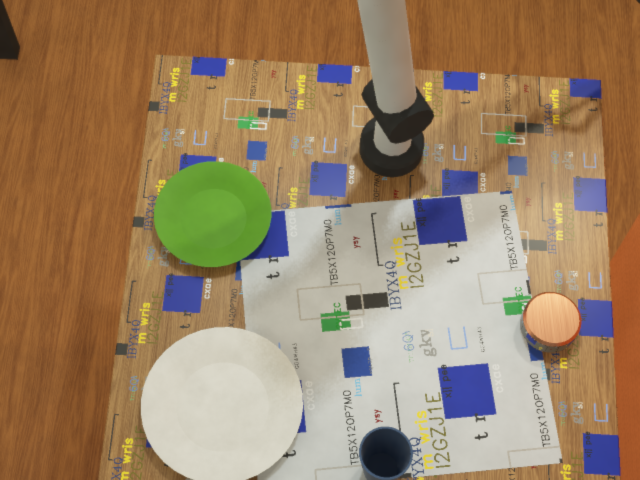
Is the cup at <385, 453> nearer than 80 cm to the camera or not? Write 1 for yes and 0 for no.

0

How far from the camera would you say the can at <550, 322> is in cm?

about 170 cm

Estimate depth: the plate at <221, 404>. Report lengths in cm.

about 168 cm

